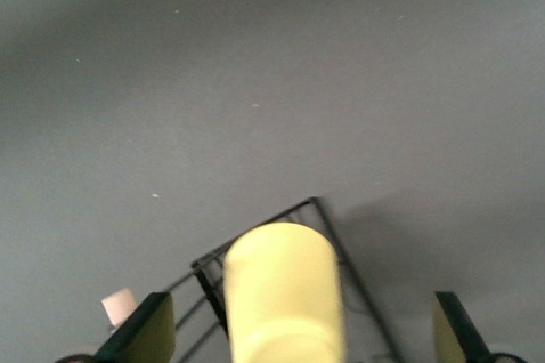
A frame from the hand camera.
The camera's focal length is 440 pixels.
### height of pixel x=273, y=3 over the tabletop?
0.0 cm

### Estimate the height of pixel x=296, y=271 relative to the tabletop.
13.0 cm

